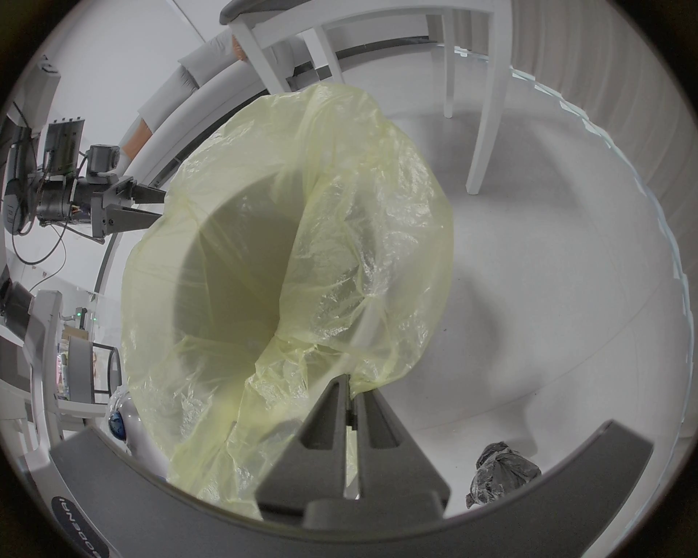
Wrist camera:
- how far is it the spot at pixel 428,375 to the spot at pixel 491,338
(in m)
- The distance is about 0.123 meters.
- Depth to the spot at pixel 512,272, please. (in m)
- Roughly 0.280 meters from the viewpoint.
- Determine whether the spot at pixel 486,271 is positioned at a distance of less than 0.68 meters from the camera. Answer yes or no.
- yes
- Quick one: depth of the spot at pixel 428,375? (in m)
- Roughly 0.273 meters from the viewpoint.
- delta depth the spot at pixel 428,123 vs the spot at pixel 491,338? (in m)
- Around 0.207 meters, I think.
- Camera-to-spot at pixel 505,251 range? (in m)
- It's roughly 0.294 meters from the lens.
